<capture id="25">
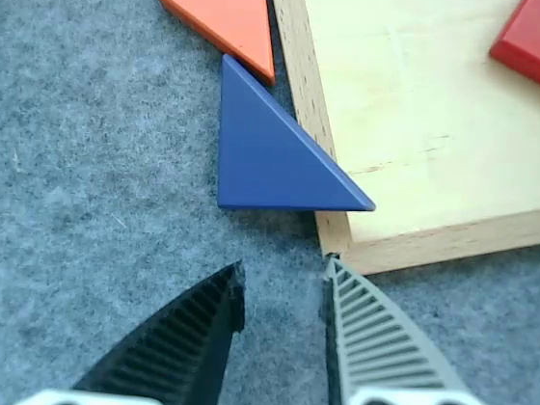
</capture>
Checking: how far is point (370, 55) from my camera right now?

about 13.9 cm

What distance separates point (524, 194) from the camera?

about 13.0 cm

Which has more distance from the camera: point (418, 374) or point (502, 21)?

point (502, 21)

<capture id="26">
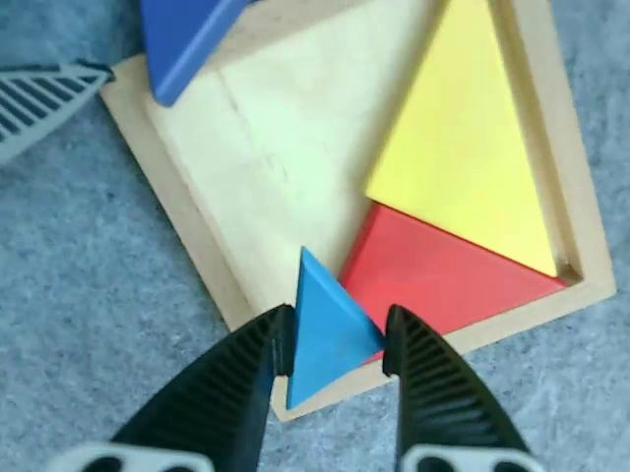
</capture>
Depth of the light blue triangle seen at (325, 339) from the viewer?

about 11.2 cm

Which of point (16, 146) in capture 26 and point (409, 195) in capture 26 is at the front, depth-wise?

point (16, 146) in capture 26

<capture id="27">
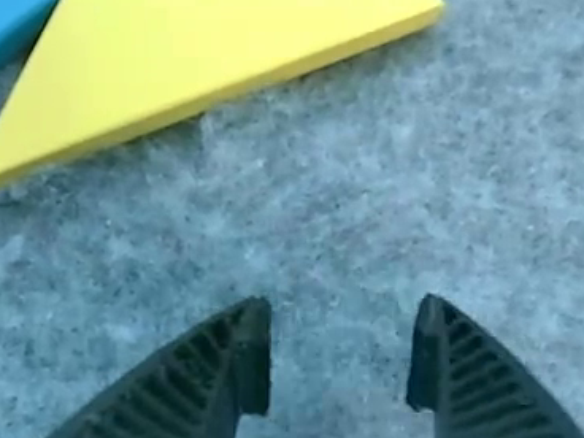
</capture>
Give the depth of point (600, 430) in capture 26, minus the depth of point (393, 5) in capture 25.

3.3 cm

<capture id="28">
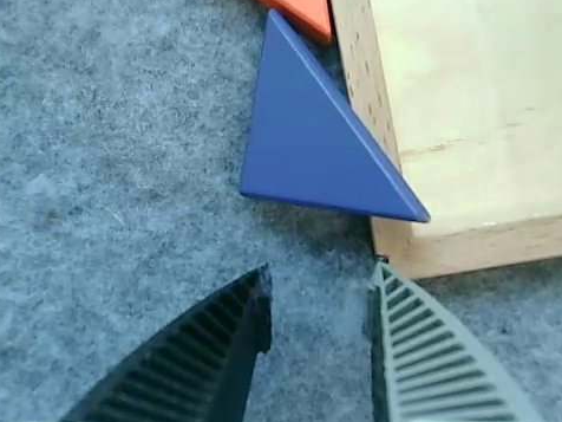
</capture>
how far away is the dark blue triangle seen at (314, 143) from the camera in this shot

about 12.1 cm

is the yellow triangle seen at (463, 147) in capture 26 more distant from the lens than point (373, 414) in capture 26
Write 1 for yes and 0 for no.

0

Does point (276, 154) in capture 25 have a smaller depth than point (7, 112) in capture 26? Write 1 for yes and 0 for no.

0

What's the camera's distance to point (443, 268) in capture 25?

about 13.2 cm

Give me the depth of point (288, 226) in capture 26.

about 13.9 cm

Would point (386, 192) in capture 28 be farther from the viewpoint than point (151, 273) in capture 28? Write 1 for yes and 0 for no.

0

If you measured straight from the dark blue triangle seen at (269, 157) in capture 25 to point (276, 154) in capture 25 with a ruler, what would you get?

about 0.2 cm

